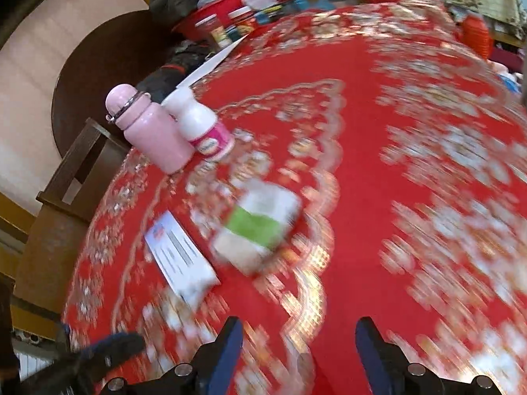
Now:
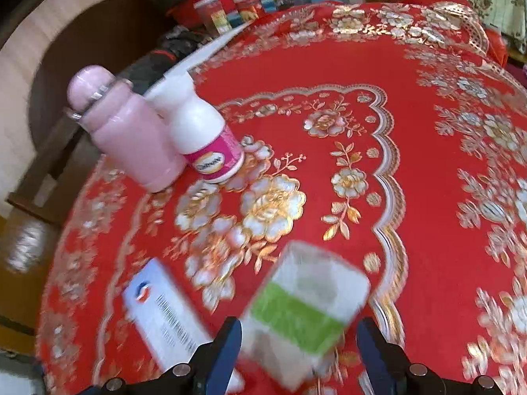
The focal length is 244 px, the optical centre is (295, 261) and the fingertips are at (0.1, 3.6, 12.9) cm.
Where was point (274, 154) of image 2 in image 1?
[254, 137]
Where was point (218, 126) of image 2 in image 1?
[212, 119]
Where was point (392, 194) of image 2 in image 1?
[333, 150]
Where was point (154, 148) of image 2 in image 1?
[169, 139]
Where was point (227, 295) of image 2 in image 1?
[217, 227]
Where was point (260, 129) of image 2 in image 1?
[247, 122]
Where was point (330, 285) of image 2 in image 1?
[274, 201]
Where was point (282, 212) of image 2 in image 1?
[255, 172]
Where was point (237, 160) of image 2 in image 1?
[227, 143]
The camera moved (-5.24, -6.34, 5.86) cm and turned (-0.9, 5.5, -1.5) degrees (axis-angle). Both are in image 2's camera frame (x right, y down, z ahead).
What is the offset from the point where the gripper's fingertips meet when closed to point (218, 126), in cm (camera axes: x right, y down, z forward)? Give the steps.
In image 1: (212, 119)
Lens distortion: too large to triangulate
Depth by eye ≈ 17.4 cm
Right of the camera ≈ -6.5 cm
Down from the camera ≈ -11.4 cm
From the fingertips = (right, down, depth) - fingertips = (-6.5, -11.4, 17.4) - (0.1, 3.6, 12.9) = (-6.6, -15.0, 4.5) cm
If I closed now, would that point be between the fingertips? no
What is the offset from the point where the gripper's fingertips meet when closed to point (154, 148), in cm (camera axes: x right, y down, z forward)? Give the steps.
In image 1: (169, 139)
Lens distortion: too large to triangulate
Depth by eye ≈ 19.2 cm
Right of the camera ≈ -13.9 cm
Down from the camera ≈ -11.2 cm
From the fingertips = (right, down, depth) - fingertips = (-13.9, -11.2, 19.2) - (0.1, 3.6, 12.9) = (-14.0, -14.8, 6.3) cm
If I closed now, would that point be between the fingertips? no
